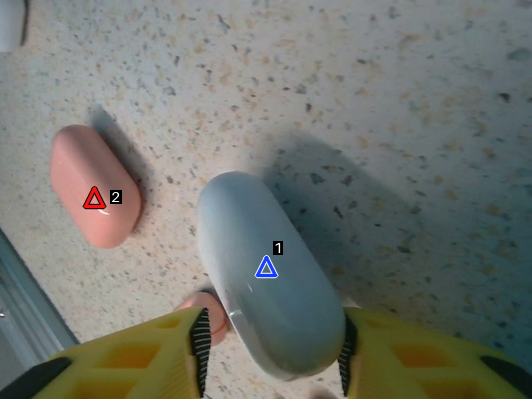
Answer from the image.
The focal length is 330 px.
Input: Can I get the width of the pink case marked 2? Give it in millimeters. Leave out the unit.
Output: 59
